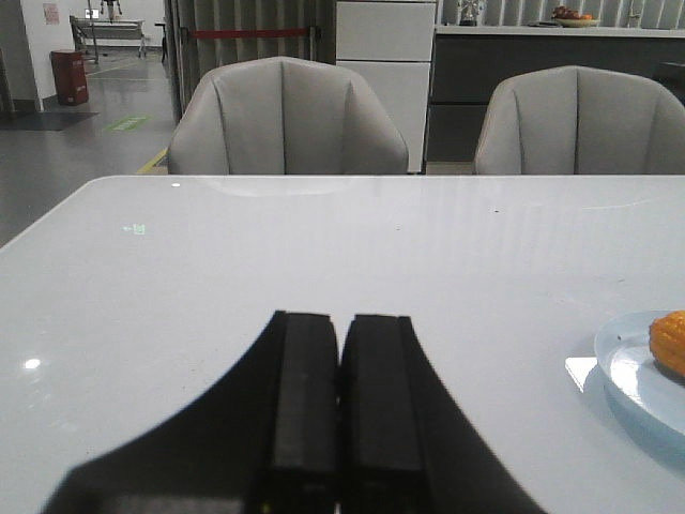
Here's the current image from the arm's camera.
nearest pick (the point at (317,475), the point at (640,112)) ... The point at (317,475).
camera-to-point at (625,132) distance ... 108 cm.
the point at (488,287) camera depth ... 54 cm.
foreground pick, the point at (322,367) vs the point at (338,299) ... The point at (322,367).
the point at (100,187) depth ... 82 cm.
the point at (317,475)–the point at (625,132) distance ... 119 cm.
